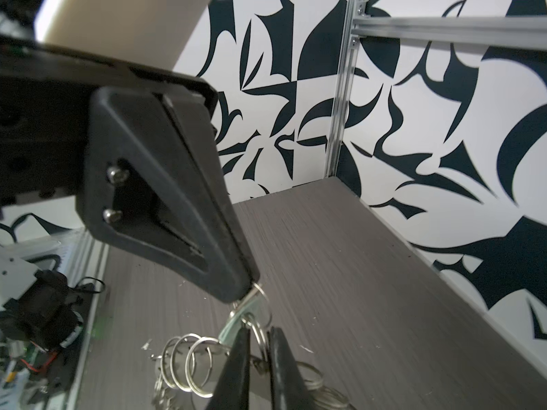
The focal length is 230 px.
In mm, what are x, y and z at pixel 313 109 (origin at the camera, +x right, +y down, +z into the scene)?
(121, -276, 722)

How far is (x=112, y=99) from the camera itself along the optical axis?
0.07 metres

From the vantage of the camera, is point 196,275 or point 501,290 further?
point 501,290

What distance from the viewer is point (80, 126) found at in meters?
0.08

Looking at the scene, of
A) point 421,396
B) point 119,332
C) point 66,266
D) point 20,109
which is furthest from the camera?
point 66,266

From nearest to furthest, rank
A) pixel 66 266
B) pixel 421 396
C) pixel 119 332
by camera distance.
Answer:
1. pixel 421 396
2. pixel 119 332
3. pixel 66 266

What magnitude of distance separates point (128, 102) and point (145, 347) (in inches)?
18.55

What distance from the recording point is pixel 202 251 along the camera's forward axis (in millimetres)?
84

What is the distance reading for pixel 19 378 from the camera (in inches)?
14.19

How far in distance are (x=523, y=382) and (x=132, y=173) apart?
594mm

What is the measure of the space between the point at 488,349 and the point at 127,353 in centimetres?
63.3

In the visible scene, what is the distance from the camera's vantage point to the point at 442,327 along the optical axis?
1.432 ft

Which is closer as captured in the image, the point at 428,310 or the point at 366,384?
the point at 366,384

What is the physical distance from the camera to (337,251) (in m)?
0.57

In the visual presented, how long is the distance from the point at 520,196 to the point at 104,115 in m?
0.56

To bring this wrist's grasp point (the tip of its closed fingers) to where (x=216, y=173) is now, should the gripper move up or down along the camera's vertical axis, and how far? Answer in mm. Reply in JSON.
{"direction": "up", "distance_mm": 63}

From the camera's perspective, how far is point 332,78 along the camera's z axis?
2.261ft

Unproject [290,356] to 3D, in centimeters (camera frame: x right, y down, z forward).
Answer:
(0.5, 4.6, 7.4)

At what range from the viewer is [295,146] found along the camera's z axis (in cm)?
76.9

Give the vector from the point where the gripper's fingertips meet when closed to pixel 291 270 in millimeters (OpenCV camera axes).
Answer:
(45, 89, 435)

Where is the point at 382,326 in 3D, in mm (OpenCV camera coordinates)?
(202, 212, 436)

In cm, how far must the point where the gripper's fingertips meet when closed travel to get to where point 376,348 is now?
40.9

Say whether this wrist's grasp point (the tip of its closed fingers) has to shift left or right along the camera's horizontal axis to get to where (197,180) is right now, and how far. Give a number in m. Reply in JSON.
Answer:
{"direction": "left", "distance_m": 0.022}

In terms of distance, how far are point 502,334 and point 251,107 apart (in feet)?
2.35

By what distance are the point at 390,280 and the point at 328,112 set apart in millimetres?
497

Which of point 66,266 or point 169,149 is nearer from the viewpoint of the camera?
point 169,149

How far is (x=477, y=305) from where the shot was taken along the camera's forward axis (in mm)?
488
